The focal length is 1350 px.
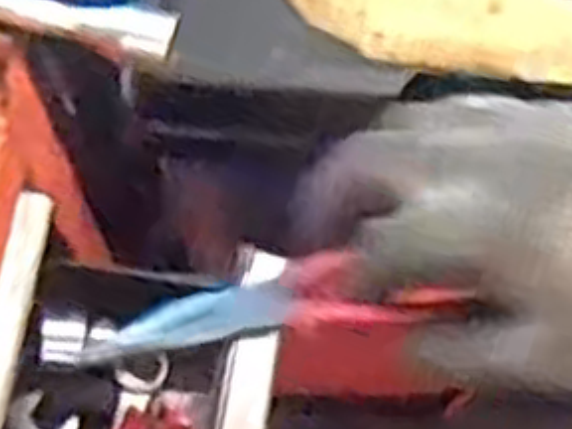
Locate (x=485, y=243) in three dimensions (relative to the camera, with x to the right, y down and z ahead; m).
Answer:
(0.072, 0.010, 0.484)

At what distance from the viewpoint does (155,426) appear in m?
0.803

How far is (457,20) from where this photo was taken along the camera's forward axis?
2.338 ft

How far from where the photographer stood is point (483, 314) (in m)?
0.497

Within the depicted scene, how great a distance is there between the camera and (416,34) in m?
0.709

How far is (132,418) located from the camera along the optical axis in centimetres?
80.1

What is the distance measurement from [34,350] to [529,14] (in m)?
0.332

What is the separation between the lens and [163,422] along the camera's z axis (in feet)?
2.641

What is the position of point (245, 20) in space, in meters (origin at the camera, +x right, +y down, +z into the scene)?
(-0.020, -0.098, 0.701)

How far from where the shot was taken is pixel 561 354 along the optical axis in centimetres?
47.4

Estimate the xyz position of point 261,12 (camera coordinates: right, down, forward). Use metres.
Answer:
(-0.012, -0.102, 0.702)

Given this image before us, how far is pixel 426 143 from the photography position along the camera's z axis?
49.8 cm

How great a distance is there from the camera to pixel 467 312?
0.501 metres

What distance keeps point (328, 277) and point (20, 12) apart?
0.216 m
